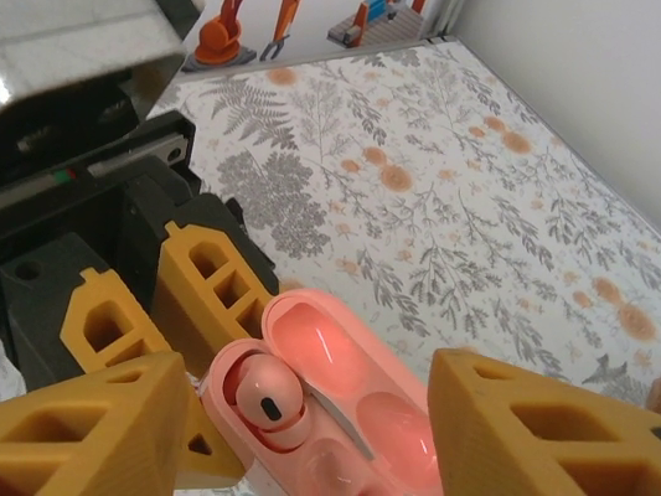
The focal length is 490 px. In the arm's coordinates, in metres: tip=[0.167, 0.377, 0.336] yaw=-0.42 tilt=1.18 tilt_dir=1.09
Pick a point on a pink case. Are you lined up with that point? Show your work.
Pink case: pixel (335, 354)
Going straight down, the gripper lands at: (289, 418)
Offset right in the picture ≈ 0.011 m
Offset up in the picture ≈ 0.016 m
Picture right, in the arm's axes = (cos(yaw), sin(yaw)) = (cos(-0.42), sin(-0.42)) = (0.913, -0.408)
Picture up, in the arm's axes = (-sin(yaw), cos(yaw)) = (0.408, 0.913)
Move = offset right * picture right + offset up * picture up = 0.011 * (0.913, -0.408) + 0.016 * (0.408, 0.913) = (0.017, 0.010) m
Target = tip + move = (0.167, 0.377) + (0.017, 0.010) = (0.184, 0.387) m
Distance to move = sqrt(0.017^2 + 0.010^2) = 0.01972 m
Lined up (within 0.02 m)? 0.01972 < 0.02, so yes
